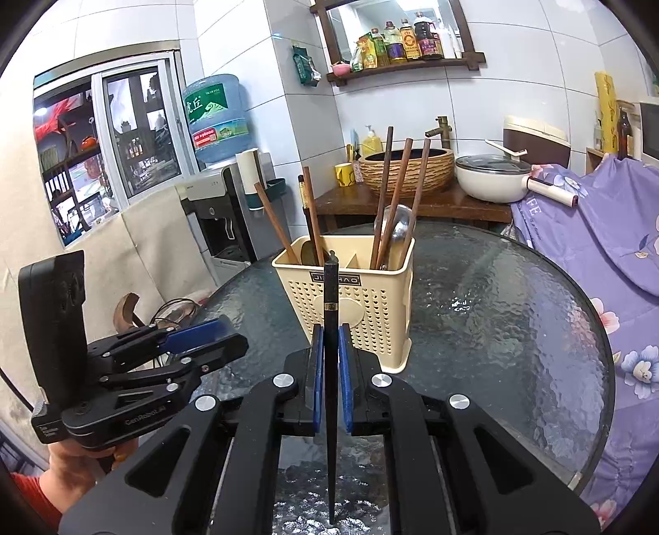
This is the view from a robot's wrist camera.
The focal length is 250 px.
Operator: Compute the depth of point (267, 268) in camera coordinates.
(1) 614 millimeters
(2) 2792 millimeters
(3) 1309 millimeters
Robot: (1)
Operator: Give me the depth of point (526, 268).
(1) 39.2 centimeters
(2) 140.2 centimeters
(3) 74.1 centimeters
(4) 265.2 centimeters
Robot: (1)
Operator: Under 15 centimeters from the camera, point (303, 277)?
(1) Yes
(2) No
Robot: (2)
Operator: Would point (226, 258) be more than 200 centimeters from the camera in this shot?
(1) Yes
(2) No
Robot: (2)
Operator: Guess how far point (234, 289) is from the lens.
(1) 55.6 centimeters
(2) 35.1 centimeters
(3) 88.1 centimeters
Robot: (1)
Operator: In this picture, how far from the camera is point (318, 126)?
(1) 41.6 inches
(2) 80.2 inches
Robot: (1)
